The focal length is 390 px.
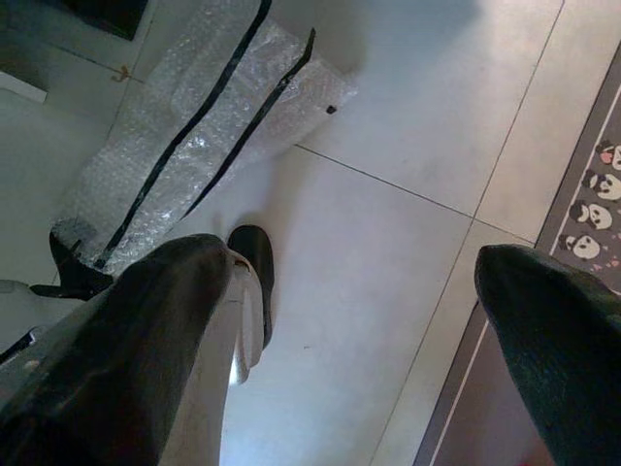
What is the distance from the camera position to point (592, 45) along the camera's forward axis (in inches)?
24.86

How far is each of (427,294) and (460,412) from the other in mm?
213

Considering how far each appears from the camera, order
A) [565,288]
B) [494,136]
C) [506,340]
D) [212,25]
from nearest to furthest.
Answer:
1. [565,288]
2. [506,340]
3. [212,25]
4. [494,136]

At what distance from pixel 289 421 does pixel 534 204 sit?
55.0cm

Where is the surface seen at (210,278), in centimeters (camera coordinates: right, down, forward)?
(-2.4, 1.2, 9.4)

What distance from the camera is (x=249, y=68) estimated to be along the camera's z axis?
0.543m

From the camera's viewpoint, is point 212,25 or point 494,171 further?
point 494,171

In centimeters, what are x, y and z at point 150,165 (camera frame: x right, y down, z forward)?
(-21.8, -8.5, 53.6)

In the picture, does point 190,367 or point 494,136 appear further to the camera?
point 494,136

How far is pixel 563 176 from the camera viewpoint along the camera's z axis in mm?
640

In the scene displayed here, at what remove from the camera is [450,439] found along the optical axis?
2.217ft

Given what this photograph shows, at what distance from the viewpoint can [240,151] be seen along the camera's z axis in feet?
1.909

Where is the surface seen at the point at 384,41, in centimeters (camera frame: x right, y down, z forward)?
(11.4, -28.7, 60.4)

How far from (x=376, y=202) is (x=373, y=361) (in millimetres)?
269

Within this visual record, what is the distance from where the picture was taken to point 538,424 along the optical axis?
7.9 cm

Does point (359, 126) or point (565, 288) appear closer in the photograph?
point (565, 288)

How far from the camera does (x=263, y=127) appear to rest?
0.580m

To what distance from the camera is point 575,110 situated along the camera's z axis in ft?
2.081

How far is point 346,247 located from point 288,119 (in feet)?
0.727

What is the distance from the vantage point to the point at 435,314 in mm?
658

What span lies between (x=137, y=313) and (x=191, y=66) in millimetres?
542

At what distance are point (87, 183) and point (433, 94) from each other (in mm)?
539

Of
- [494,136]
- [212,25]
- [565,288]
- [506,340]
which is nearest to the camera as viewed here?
[565,288]
